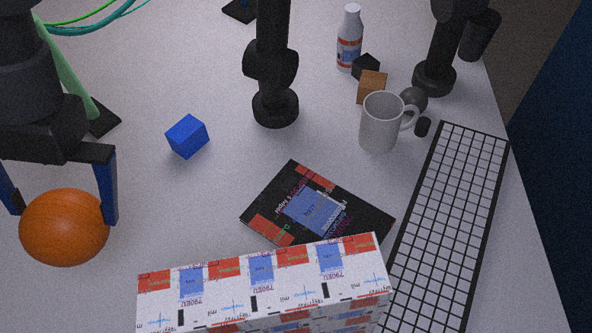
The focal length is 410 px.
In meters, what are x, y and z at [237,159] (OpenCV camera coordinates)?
(-0.109, -0.013, 0.761)

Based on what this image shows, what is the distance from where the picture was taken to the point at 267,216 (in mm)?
680

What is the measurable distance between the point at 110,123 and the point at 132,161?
0.332ft

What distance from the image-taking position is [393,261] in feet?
2.050

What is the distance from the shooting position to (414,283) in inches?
23.83

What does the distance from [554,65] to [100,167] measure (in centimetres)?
128.5

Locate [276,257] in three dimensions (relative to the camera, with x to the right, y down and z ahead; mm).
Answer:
(-17, 78, 354)

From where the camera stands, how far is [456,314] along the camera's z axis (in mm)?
575

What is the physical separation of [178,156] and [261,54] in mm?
250

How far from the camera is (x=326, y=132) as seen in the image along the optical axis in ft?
2.592

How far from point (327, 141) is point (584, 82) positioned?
76.7 cm

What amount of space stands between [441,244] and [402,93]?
29.6 centimetres

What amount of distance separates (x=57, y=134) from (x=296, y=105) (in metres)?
0.508

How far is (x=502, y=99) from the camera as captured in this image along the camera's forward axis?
5.708 feet

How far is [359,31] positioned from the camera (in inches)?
31.41

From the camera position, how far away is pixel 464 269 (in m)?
0.611

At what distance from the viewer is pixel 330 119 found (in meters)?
0.808

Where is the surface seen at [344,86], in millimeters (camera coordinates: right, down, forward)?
(102, -167, 857)
